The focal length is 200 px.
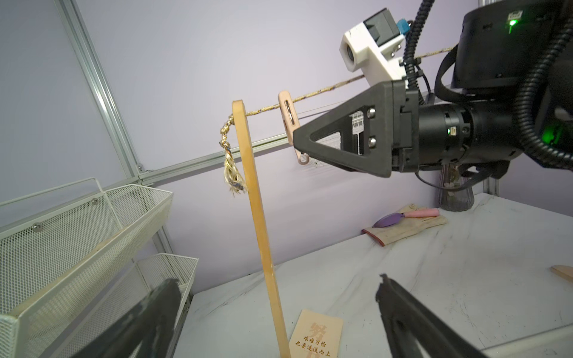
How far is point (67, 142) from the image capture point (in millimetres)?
419

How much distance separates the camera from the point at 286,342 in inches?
11.06

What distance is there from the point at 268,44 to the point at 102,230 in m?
0.591

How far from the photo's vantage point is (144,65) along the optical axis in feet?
1.828

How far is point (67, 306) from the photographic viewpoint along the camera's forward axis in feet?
0.669

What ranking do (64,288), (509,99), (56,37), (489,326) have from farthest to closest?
(56,37) → (489,326) → (64,288) → (509,99)

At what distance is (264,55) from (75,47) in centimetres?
47.5

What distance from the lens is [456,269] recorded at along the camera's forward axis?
0.497m

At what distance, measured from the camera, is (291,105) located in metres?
0.218

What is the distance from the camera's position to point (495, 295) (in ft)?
1.375

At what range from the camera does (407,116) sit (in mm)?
157

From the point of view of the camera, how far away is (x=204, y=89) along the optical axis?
58.9cm

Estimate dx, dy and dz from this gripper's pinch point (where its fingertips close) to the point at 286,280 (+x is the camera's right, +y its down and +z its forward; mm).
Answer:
(13, 251, 523)

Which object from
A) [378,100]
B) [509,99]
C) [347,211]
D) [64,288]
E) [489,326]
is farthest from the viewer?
[347,211]

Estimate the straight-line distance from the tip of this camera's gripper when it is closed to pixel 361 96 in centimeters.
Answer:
13.7

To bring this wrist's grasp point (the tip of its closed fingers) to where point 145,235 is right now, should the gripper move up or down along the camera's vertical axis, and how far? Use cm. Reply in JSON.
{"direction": "down", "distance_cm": 4.8}

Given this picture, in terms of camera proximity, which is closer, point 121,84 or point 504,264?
point 504,264

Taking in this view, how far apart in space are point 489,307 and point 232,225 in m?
0.654

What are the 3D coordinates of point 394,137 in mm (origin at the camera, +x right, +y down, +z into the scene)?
(83, -27, 148)

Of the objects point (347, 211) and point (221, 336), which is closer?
point (221, 336)

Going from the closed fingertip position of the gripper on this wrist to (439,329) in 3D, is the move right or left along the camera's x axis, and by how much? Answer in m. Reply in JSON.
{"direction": "right", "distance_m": 0.050}

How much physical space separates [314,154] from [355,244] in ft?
2.002

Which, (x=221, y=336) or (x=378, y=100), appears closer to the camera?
(x=378, y=100)

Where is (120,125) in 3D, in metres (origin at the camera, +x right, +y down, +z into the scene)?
(-0.455, -0.133, 0.567)

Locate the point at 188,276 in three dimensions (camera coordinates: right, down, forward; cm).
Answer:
(-22.9, 23.0, 49.2)

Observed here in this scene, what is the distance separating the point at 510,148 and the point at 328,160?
160 mm

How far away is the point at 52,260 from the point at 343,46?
497mm
